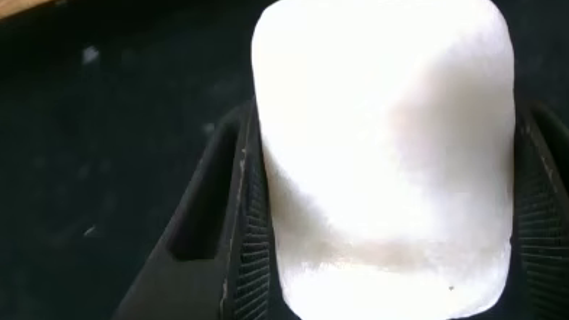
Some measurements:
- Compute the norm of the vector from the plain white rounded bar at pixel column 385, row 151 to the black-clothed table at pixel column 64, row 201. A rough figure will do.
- 0.17 metres.
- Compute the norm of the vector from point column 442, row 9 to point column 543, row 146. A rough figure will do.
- 0.04 metres.
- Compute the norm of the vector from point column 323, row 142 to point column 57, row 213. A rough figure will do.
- 0.16 metres.
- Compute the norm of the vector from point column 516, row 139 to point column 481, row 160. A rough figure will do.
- 0.01 metres.
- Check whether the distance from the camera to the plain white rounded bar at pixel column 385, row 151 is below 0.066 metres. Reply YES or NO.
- NO.
